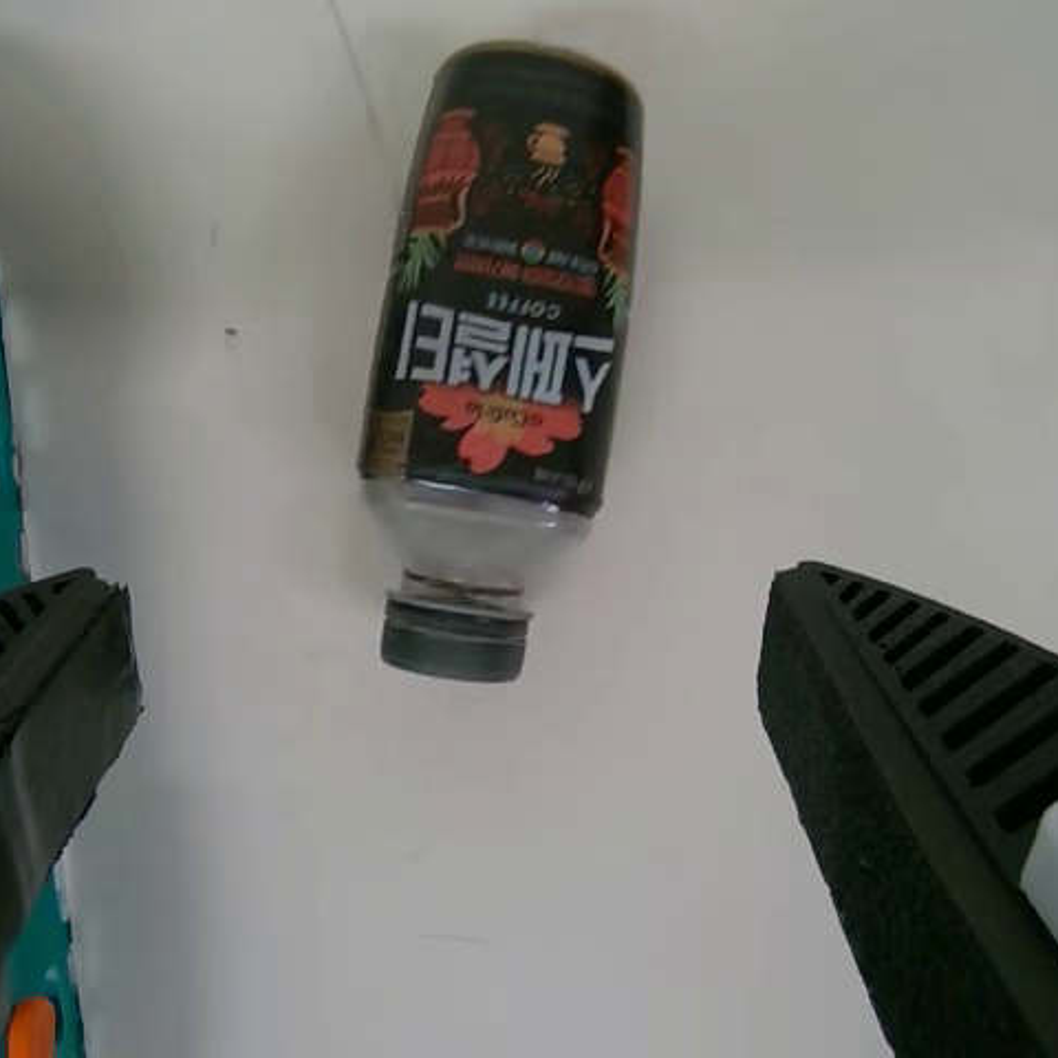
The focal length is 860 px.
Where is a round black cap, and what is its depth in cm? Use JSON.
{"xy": [430, 640], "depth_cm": 22.4}
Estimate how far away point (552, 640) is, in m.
0.27
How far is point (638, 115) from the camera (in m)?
0.23
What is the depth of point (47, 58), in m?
0.27
